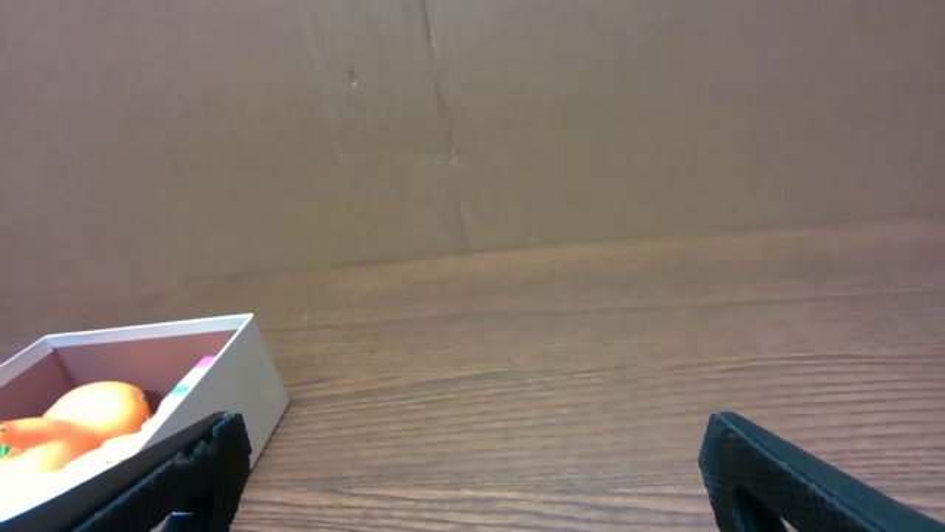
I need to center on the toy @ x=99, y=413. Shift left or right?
left
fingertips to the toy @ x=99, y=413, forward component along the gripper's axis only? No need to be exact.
about 0.20 metres
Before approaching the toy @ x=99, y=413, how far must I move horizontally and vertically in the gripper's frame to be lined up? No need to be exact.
left 0.28 metres and down 0.18 metres
